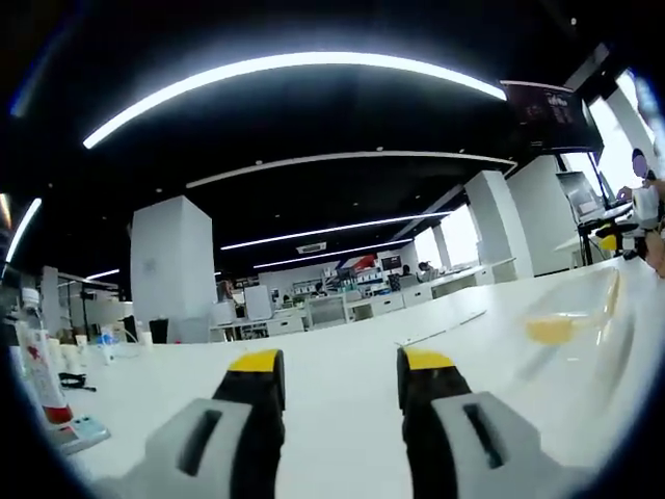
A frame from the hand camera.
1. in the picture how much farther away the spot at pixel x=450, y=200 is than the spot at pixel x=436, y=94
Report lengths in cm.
around 293 centimetres
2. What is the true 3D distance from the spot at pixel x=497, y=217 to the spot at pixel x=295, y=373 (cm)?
around 463 centimetres
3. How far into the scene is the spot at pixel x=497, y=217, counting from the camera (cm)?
around 353 centimetres
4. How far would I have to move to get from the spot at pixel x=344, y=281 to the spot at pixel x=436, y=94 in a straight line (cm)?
around 419 centimetres
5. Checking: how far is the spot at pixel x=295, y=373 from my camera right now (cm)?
around 42 centimetres
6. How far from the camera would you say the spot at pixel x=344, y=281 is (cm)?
around 506 centimetres
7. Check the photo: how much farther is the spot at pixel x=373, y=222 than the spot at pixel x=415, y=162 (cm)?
around 171 centimetres
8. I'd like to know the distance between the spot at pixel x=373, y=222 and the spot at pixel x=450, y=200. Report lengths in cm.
around 212 centimetres
